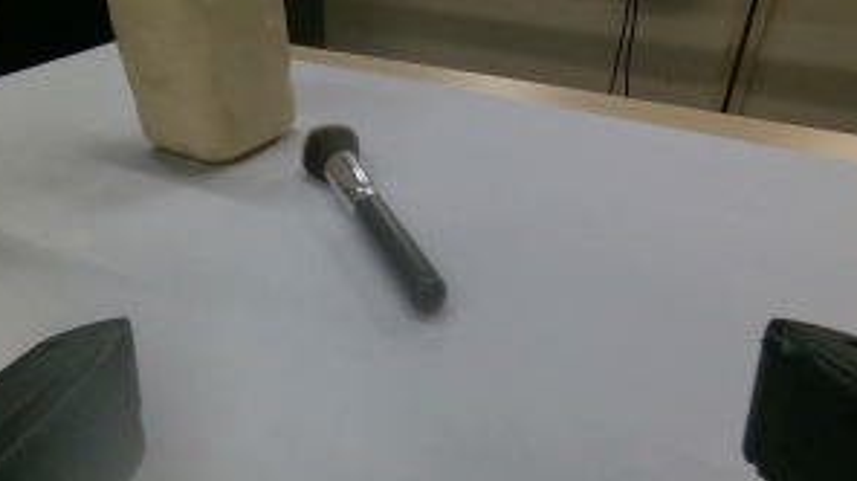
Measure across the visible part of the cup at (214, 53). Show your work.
Real size ≈ 9.7 cm
Endpoints: (123, 66), (286, 44)
Apparent size = √((286 - 123)² + (66 - 44)²) = 164 px
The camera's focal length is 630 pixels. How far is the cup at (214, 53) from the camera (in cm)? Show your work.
Depth = focal length · real size / apparent size = 630 · 9.7 / 164 = 37.3 cm
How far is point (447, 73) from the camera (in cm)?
57.5
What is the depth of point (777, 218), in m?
0.309
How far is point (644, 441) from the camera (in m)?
0.204
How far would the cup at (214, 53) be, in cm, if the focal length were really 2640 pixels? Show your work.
Depth = focal length · real size / apparent size = 2640 · 9.7 / 164 = 156.1 cm
